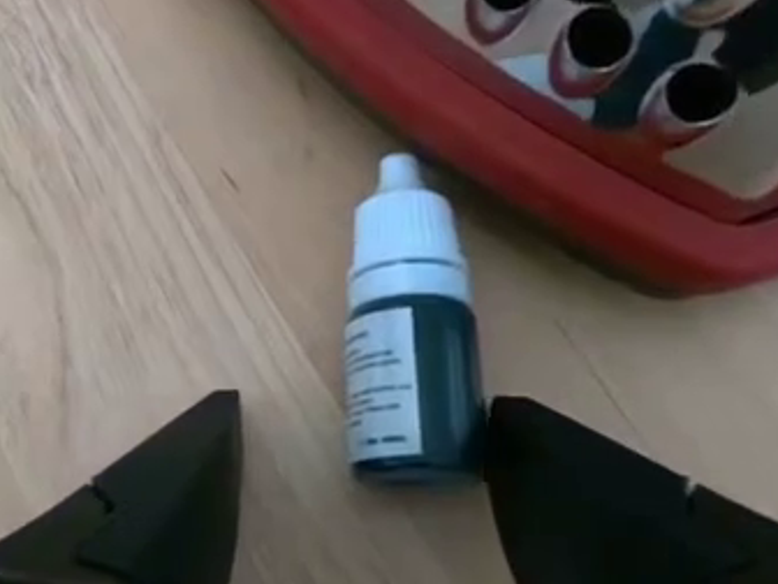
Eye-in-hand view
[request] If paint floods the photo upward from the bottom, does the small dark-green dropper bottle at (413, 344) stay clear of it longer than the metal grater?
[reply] No
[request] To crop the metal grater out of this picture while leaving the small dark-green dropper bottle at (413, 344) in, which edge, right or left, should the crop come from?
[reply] Right
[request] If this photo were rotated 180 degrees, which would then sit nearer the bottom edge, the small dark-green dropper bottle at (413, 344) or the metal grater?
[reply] The metal grater
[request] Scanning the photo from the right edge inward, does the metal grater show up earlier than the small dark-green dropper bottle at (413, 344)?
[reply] Yes
